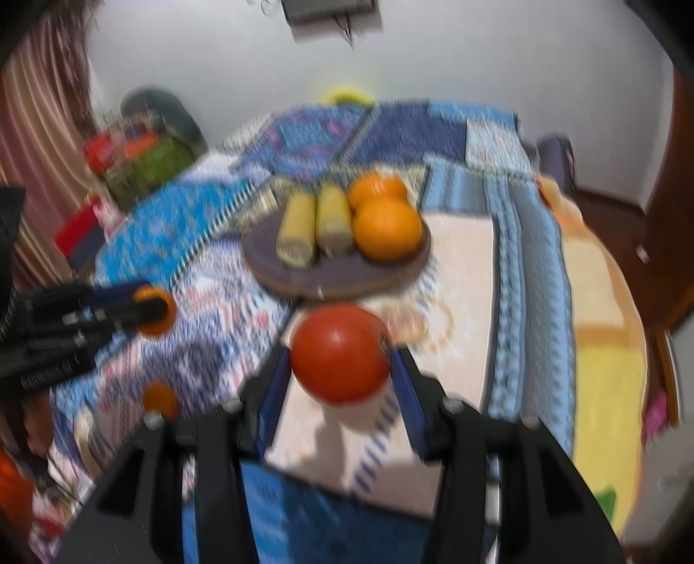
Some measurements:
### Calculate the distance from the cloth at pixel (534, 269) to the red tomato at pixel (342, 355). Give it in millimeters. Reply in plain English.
The direct distance between the cloth at pixel (534, 269) and the red tomato at pixel (342, 355) works out to 221 mm.

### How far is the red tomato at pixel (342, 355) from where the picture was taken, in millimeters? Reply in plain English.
The red tomato at pixel (342, 355) appears at a camera distance of 108 mm.

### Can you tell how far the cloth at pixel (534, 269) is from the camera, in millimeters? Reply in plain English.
The cloth at pixel (534, 269) is at a depth of 212 mm.

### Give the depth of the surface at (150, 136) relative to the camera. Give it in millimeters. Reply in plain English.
The scene depth at the surface at (150, 136) is 1052 mm.

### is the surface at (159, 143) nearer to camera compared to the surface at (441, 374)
no

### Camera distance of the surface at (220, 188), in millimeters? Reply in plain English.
The range from the camera to the surface at (220, 188) is 400 mm.

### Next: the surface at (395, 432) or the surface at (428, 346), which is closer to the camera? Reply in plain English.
In the depth comparison of the surface at (395, 432) and the surface at (428, 346), the closer one is the surface at (395, 432).

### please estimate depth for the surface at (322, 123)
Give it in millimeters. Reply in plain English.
The surface at (322, 123) is at a depth of 487 mm.

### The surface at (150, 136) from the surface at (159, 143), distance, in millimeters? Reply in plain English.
As the crow flies, the surface at (150, 136) to the surface at (159, 143) is 78 mm.

